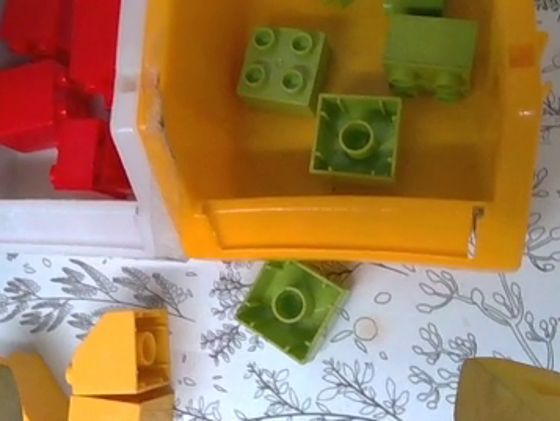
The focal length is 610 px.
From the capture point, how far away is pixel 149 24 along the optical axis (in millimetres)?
202

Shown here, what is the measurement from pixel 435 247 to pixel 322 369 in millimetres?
73

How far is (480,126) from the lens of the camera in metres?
0.23

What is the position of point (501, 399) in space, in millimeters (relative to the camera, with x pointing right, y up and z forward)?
(29, -25, 85)

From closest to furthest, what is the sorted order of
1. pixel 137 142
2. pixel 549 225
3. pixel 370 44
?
1. pixel 137 142
2. pixel 549 225
3. pixel 370 44

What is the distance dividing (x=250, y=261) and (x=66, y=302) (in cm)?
9.2

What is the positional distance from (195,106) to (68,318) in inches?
5.06

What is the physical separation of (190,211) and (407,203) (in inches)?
2.93

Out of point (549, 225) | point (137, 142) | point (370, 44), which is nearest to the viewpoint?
point (137, 142)

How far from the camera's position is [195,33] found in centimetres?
21.8

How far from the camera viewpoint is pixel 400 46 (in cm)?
22.3

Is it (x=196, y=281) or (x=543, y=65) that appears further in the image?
(x=196, y=281)

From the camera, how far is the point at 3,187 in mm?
290

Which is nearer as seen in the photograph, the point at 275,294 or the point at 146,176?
the point at 146,176

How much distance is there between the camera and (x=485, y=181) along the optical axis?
8.48 inches

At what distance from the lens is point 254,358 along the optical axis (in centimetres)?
25.8

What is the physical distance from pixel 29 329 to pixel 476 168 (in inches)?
8.39

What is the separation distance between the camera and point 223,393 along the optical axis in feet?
0.85

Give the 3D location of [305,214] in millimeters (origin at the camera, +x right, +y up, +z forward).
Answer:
(8, -1, 213)

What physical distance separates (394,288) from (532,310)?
0.05 m

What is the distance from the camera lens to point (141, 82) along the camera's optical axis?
19.9 cm

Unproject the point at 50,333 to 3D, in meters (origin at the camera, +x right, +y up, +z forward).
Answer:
(-0.108, -0.058, 0.285)

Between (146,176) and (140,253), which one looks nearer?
(146,176)
